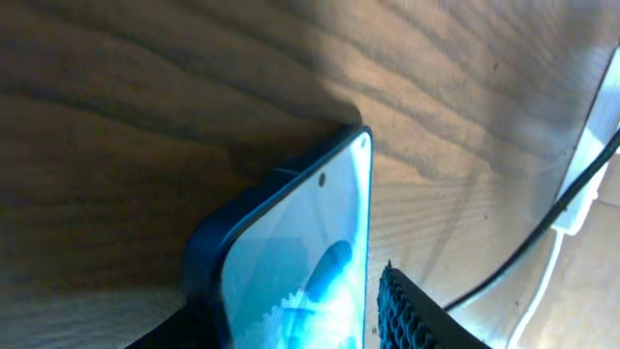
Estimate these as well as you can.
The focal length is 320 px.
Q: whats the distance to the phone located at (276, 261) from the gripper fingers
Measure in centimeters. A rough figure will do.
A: 2
